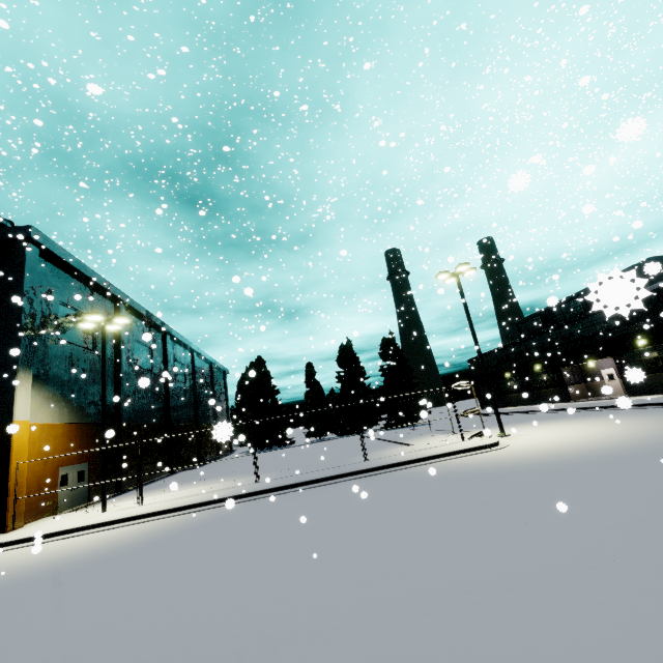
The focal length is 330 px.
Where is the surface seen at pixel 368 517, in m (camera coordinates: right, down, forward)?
(0.97, 4.91, 8.76)

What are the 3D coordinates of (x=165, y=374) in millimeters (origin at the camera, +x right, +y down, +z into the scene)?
(-4142, 1071, 8258)

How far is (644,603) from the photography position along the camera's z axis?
378 cm

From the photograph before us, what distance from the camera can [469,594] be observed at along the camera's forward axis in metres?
4.56

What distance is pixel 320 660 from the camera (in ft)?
12.5

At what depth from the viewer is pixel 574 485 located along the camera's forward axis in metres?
8.34

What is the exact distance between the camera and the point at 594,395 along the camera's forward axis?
33.3 meters

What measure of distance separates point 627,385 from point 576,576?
31620mm

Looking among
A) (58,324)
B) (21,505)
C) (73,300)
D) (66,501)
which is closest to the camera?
(21,505)

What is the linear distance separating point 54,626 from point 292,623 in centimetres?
462

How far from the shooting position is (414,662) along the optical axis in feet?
11.6

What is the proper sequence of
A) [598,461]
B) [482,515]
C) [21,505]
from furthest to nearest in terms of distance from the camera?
[21,505] → [598,461] → [482,515]

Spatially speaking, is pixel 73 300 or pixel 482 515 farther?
pixel 73 300

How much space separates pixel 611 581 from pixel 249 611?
5.09 metres

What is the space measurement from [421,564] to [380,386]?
38.3 meters

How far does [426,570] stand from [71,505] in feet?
77.7

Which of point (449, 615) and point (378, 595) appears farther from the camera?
point (378, 595)

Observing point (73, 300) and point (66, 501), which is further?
point (73, 300)

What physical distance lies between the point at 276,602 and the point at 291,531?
140 inches

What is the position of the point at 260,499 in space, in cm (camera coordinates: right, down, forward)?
(-291, 690, 1359)

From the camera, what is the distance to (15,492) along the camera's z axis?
15.6 meters

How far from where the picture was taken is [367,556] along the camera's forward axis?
6336 mm

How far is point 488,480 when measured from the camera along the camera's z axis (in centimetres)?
1030
